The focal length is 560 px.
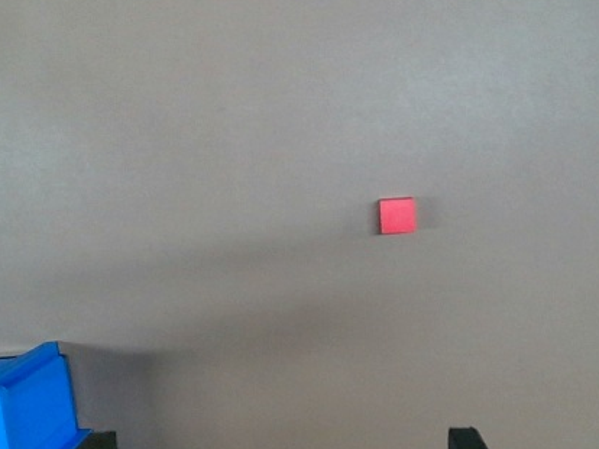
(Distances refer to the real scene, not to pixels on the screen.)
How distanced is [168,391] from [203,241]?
193 millimetres

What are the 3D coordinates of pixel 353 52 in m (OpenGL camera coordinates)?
(0.058, 0.182, -0.597)

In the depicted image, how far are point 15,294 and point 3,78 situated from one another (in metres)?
0.257

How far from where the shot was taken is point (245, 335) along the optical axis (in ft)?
2.160

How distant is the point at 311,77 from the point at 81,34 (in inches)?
10.44

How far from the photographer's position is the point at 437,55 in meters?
0.585

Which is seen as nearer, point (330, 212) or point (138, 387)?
point (330, 212)

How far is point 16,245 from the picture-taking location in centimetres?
68.6

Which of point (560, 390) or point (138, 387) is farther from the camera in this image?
point (138, 387)

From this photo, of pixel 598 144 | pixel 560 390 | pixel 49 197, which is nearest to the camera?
pixel 598 144

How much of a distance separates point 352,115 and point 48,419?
1.588 ft

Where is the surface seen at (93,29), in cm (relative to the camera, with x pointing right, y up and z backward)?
(-23.0, 21.7, -63.6)

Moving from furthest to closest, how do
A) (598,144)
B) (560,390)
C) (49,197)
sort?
(49,197) → (560,390) → (598,144)

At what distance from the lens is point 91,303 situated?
68.1 cm

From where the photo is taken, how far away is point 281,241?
0.637 m

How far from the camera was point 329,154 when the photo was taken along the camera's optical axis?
2.019 ft

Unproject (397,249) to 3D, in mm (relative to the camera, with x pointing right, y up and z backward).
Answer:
(109, -28, -619)

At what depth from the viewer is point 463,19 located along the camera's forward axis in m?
0.576

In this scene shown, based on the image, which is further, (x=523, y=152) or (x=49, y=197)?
(x=49, y=197)

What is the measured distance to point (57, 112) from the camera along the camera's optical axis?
656 mm

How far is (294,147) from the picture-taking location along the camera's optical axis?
0.620m

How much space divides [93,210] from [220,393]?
263mm

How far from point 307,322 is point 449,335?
0.161 meters
